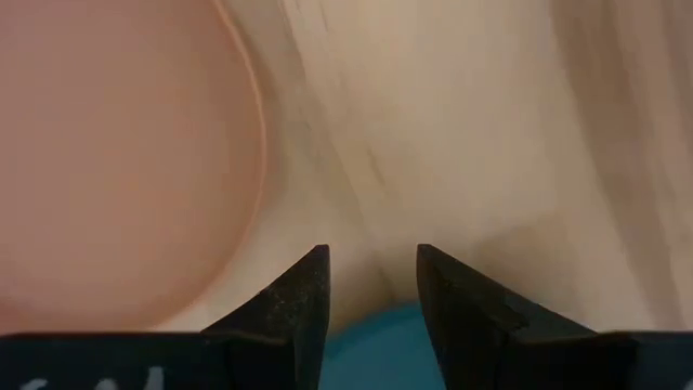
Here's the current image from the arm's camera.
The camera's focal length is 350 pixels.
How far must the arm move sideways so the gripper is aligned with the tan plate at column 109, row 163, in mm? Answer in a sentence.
The left/right displacement of the tan plate at column 109, row 163 relative to the tool tip is 120 mm left.

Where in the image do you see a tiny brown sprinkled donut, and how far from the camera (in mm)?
I can't tell, because I don't see any tiny brown sprinkled donut.

